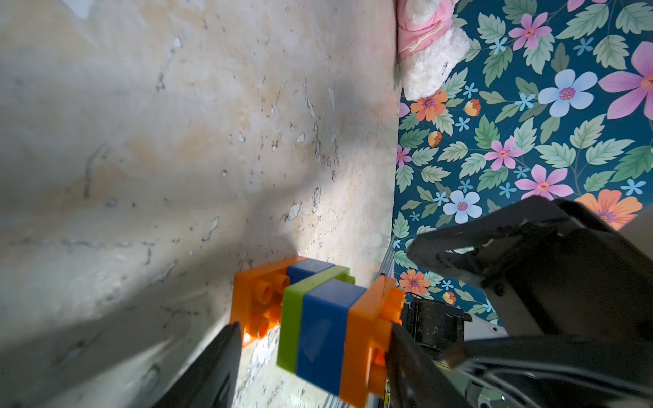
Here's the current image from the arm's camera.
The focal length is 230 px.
Query: What is the projected distance from the fingertips to the lime-green brick seen at (296, 291) along the approach direction? (in meters) Use a full sentence.
Result: The along-axis distance from the fingertips to the lime-green brick seen at (296, 291) works out to 0.007m.
Query: up or down in the cam view to aim at the lime-green brick seen at (296, 291)
Use a full sentence.
Result: For the jaws to point directly at the lime-green brick seen at (296, 291), the camera frame direction is up.
Query: Compared with the jaws, is the orange oblong lego brick seen at (375, 310) on the left or the right? Use a full sentence.
Result: To reach the orange oblong lego brick seen at (375, 310), the hand has to go right.
Query: Which way is the square blue brick seen at (330, 301) from the fingertips, left or right, and how far? (in meters) Use a full sentence.
Result: Measured left/right from the fingertips, the square blue brick seen at (330, 301) sits 0.006m to the right.
Query: Hand frame: the square blue brick seen at (330, 301)'s up/down offset from the tool axis? (in meters) Use a full sentence.
Result: Aligning the fingers with the square blue brick seen at (330, 301), as seen in the wrist camera, takes a vertical move of 0.016m up.
Query: Could you tell me how far to the left or right the lime-green brick seen at (296, 291) is from the fingers? (in meters) Use a full sentence.
Result: The side offset from the fingertips to the lime-green brick seen at (296, 291) works out to 0.008m to the left.
